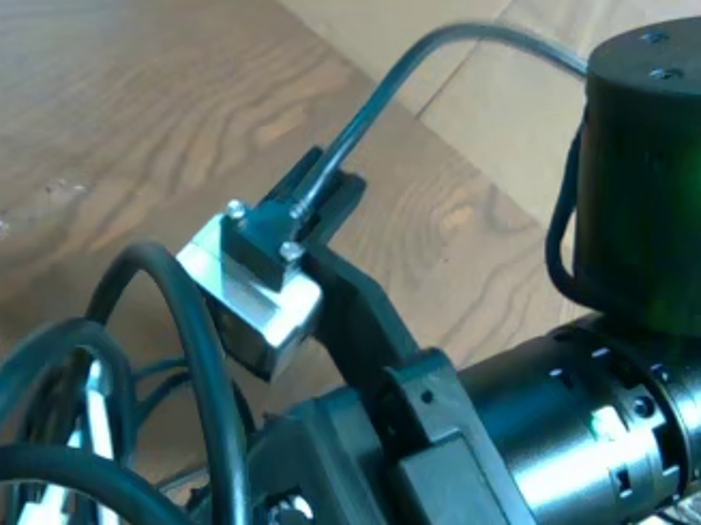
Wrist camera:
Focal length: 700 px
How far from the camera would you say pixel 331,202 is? Looks like 19.7 centimetres.
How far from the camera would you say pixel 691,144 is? Looks like 14.7 centimetres.
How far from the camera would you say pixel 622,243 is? Looks like 16.8 centimetres.
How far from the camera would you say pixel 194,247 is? Looks like 18.6 centimetres.
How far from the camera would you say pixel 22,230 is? Looks like 39.9 centimetres.
